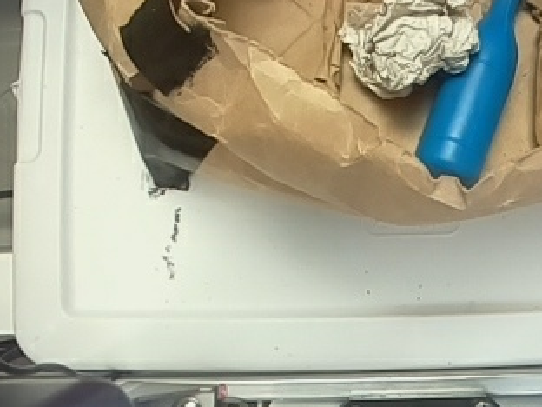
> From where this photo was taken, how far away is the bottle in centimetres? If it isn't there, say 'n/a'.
25.8 centimeters
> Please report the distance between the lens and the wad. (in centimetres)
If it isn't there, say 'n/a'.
25.1 centimeters
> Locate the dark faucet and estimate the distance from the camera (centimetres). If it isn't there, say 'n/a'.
n/a
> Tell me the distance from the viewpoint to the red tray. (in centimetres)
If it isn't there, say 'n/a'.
n/a
